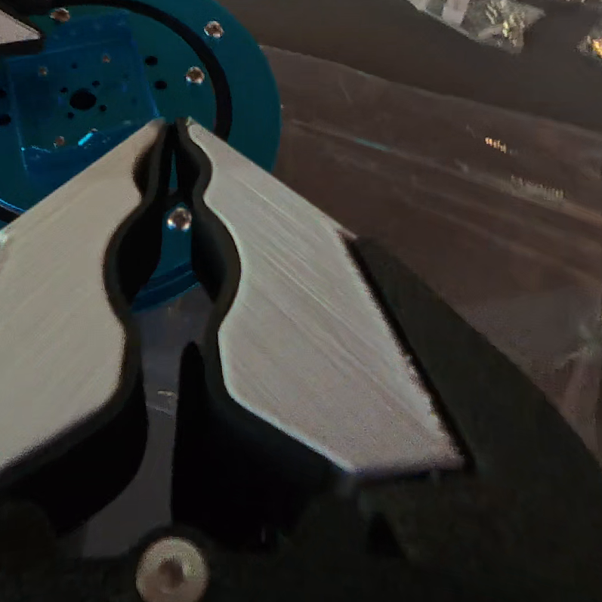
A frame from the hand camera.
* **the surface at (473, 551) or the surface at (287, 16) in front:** surface at (473, 551)
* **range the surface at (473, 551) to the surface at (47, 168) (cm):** 13.7
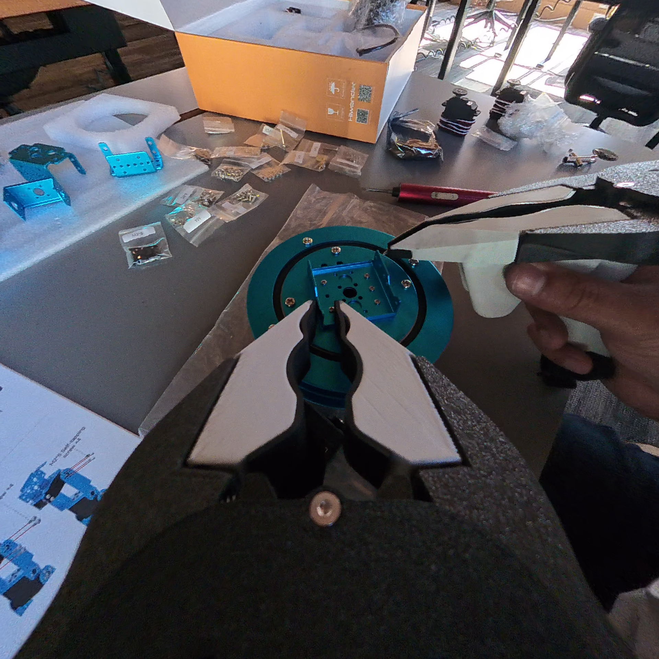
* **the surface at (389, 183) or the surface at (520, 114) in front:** surface at (389, 183)
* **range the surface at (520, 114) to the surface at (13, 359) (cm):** 65.6
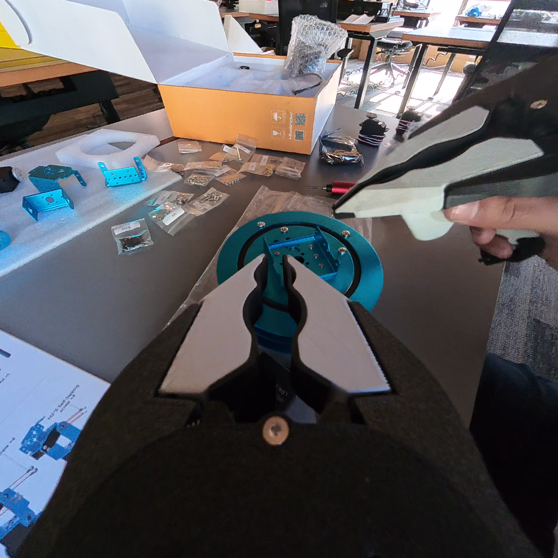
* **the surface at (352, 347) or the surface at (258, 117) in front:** surface at (352, 347)
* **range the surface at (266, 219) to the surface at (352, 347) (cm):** 15.0
